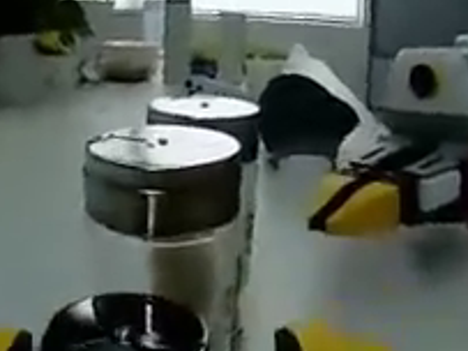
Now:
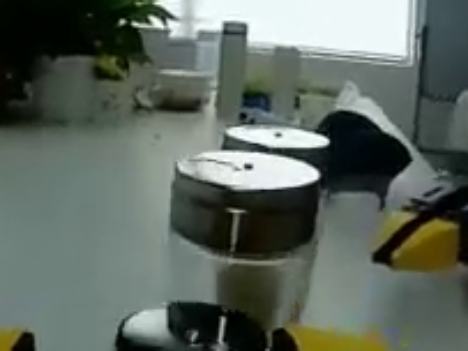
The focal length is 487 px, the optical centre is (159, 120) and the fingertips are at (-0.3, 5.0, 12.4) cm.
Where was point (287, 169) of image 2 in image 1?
[205, 143]
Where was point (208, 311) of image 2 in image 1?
[133, 302]
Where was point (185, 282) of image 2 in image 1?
[111, 270]
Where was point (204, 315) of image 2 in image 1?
[129, 305]
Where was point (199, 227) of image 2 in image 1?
[116, 211]
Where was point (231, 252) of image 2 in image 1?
[150, 236]
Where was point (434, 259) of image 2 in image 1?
[373, 223]
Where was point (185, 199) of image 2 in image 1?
[99, 182]
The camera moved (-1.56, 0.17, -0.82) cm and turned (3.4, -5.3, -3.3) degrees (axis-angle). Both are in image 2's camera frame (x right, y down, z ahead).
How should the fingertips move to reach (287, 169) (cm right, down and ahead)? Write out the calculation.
In image 1: (205, 143)
Lens distortion: too large to triangulate
Estimated depth ≈ 17.7 cm
Right of the camera = (x − centre x) × depth ÷ focal length = (287 − 159) × 17.7 ÷ 487 = 4.7 cm
Down from the camera = (y − centre y) × depth ÷ focal length = (169 − 120) × 17.7 ÷ 487 = 1.8 cm
Offset = (right, down, depth) − fingertips = (4.7, 1.8, 17.7) − (-0.3, 5.0, 12.4) = (5.0, -3.2, 5.3) cm
If I closed now, would that point be between the fingertips? no
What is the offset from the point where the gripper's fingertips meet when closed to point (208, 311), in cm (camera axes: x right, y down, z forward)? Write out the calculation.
In image 1: (133, 302)
Lens distortion: too large to triangulate
Estimated depth ≈ 13.1 cm
Right of the camera ≈ 1.4 cm
Down from the camera ≈ 5.5 cm
Offset = (right, down, depth) − fingertips = (1.4, 5.5, 13.1) − (-0.3, 5.0, 12.4) = (1.7, 0.5, 0.7) cm
If I closed now, would that point be between the fingertips? maybe
